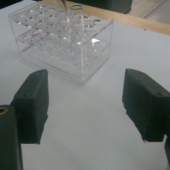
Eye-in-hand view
**Tell me which of the spot at pixel 167,77 and the rack at 62,42 is more distant from the lens.**
The spot at pixel 167,77.

**Estimate the distance from the camera to the spot at pixel 115,41. Use m.**
0.336 m.

**Estimate the camera's range to the spot at pixel 154,71. Use m.**
0.271 m.

**Distance between the rack at 62,42 and the spot at pixel 115,41 please
Use m.**
0.151 m.

**I need to know: is the spot at pixel 36,158 over 0.08 m from the camera? (Y/N)**
Y.

**Which of the spot at pixel 48,10 and the spot at pixel 47,164 is the camera farther from?**
The spot at pixel 48,10.

